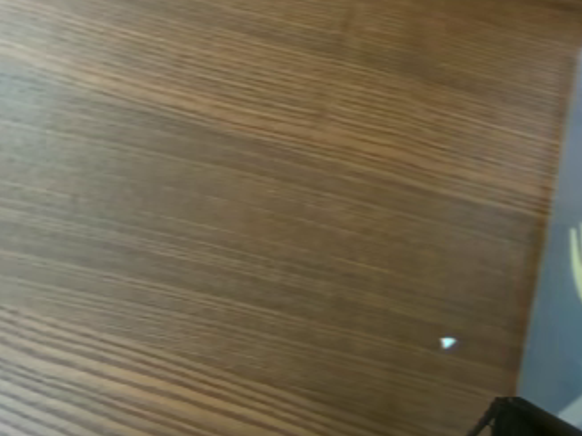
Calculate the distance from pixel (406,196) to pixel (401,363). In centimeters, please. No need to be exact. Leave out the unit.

9

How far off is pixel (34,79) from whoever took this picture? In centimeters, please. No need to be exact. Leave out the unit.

28

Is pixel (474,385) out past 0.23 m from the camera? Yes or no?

Yes.

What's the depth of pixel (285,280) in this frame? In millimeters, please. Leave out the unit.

298

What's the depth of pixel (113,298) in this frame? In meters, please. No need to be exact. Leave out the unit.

0.29

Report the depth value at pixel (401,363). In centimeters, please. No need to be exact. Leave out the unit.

30

